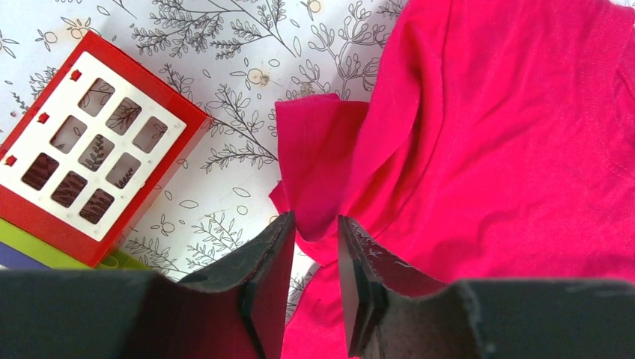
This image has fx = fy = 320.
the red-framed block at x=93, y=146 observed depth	15.2cm.
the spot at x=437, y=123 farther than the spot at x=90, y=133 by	5.3cm.
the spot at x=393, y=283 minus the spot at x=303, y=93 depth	-12.4cm.
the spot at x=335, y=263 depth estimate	21.1cm.
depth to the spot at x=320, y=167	18.0cm.
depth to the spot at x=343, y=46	19.6cm.
